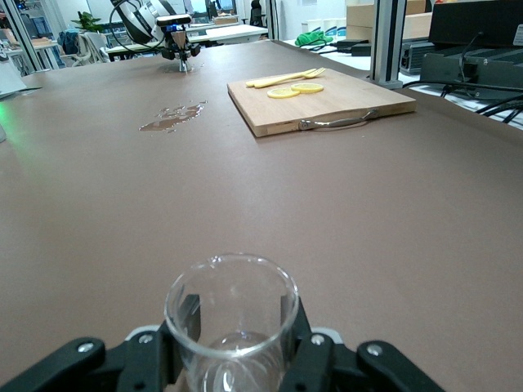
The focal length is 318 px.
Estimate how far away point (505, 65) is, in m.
0.44
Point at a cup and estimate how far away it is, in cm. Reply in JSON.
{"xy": [231, 322], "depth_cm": 16.5}
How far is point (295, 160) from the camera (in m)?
0.35
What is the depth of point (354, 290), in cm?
18.8
